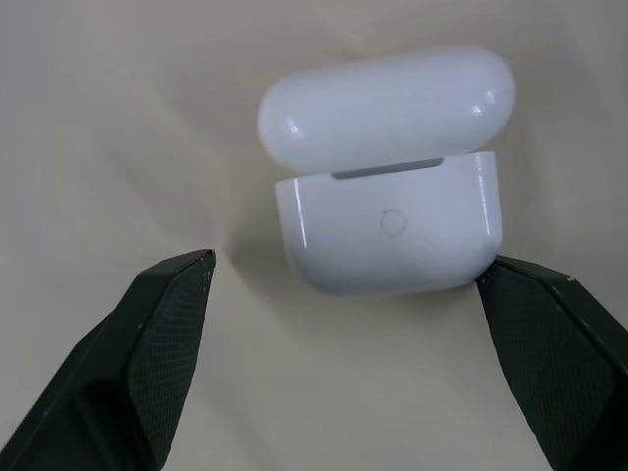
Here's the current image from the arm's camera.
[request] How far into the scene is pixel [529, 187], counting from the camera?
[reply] 9.7 centimetres.
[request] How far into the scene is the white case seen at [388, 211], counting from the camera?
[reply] 7.9 centimetres.
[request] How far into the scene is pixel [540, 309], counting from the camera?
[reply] 7.0 centimetres.
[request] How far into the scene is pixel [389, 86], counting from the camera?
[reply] 7.3 centimetres.
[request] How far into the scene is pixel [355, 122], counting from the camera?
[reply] 7.4 centimetres.
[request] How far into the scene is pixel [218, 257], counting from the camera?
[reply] 10.9 centimetres.
